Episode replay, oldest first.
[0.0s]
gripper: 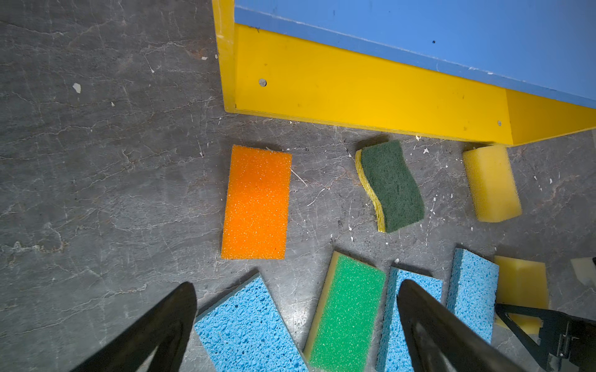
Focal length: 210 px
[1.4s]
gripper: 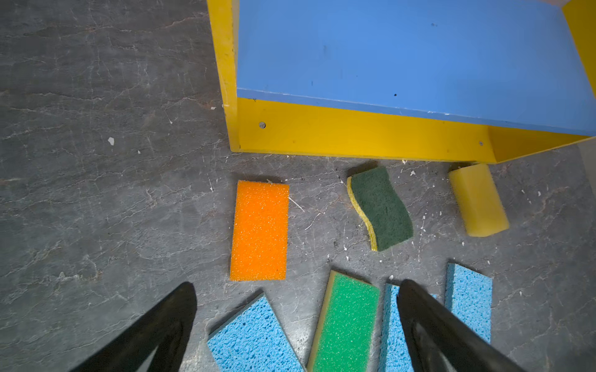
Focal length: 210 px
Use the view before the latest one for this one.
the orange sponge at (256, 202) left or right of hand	Left.
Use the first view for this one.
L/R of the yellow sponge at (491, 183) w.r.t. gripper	Right.
